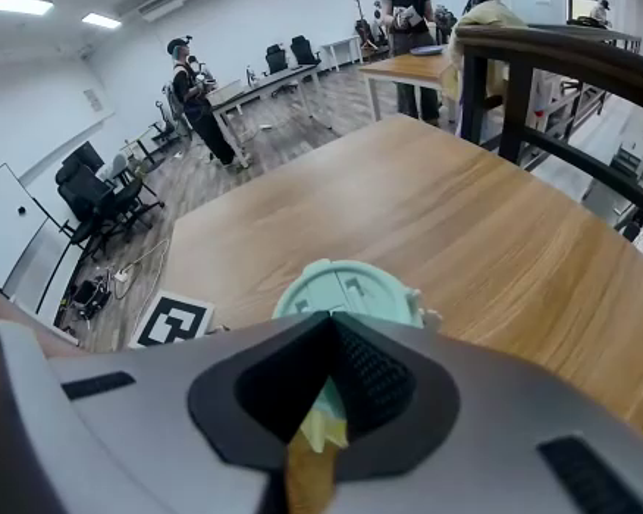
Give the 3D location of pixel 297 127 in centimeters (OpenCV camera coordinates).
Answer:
(-35.4, -176.5, 269.0)

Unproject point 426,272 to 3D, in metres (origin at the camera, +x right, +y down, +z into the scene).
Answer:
(0.150, 0.026, 0.304)

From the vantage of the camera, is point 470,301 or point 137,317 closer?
point 470,301

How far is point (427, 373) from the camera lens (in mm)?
64

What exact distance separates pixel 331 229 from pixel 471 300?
25.5cm

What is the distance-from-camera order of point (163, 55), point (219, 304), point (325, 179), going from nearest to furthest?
point (219, 304)
point (325, 179)
point (163, 55)

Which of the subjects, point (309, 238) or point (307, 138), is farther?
point (307, 138)

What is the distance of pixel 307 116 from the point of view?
2.826 m

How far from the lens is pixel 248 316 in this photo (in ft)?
1.159

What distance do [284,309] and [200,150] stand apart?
435.7 cm

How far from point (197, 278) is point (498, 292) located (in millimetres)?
519

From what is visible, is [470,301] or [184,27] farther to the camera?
[184,27]

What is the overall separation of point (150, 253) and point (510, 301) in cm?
267.3

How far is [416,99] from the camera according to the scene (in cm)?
151.4

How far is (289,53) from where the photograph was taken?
3.844 metres

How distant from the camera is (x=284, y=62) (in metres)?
3.787

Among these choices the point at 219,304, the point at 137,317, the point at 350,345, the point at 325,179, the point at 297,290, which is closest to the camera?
the point at 350,345

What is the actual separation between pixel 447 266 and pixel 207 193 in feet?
8.704

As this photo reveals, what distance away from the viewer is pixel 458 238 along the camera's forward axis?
31.2 cm

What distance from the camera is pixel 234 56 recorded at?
11.771 feet

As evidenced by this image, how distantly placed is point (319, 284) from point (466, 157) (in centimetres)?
47.3

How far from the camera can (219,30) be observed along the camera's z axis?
3.067 metres

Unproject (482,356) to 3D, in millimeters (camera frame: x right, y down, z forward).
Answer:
(55, 38, 67)
